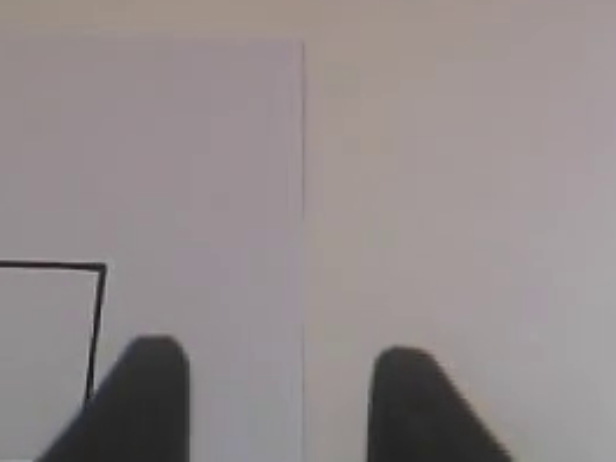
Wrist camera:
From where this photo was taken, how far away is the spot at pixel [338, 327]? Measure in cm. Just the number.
46.4
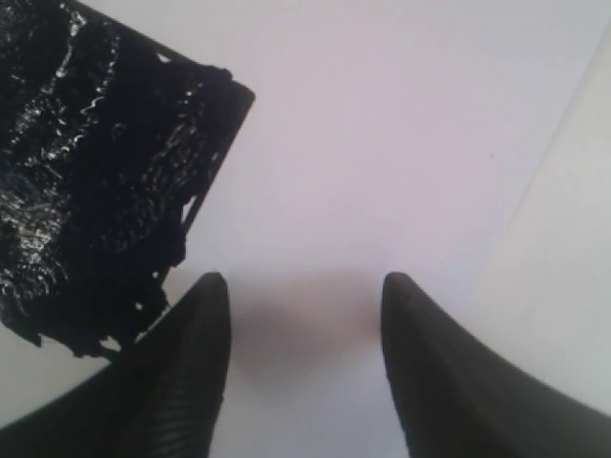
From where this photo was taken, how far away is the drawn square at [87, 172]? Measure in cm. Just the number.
13.0
